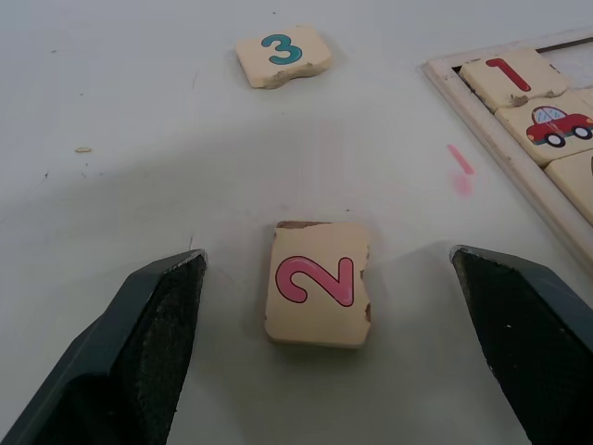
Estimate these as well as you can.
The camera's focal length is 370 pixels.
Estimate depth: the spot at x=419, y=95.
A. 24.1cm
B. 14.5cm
B.
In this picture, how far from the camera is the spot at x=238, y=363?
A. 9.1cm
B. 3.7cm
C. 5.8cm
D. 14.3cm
A.
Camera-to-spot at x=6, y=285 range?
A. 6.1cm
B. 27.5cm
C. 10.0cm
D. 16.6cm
C.
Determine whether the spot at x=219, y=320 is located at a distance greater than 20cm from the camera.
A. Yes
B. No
B.
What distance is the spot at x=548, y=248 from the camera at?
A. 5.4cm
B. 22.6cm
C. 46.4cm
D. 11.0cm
D.
